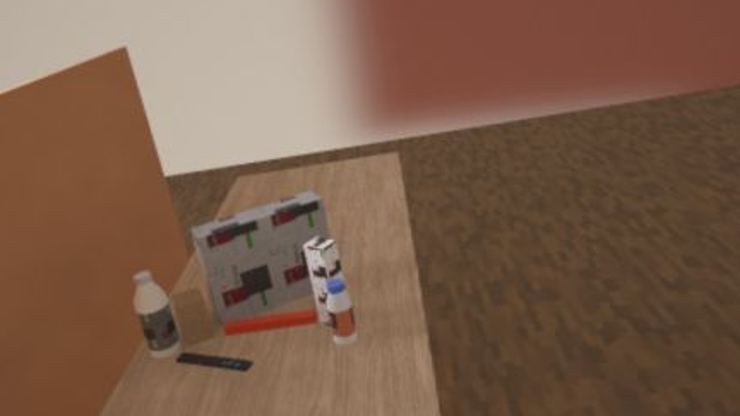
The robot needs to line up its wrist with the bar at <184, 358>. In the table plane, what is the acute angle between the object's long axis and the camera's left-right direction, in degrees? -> 22
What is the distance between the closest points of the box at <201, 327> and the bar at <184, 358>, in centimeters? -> 2.7
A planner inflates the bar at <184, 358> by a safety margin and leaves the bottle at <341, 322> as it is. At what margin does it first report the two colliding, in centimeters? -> 14.7
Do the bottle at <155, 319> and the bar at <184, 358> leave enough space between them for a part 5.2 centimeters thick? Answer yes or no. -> no
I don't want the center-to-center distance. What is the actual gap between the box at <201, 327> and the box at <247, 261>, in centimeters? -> 1.8
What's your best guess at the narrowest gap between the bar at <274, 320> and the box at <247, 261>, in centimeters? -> 1.4
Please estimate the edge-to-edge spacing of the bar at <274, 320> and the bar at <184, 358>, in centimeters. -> 7.0
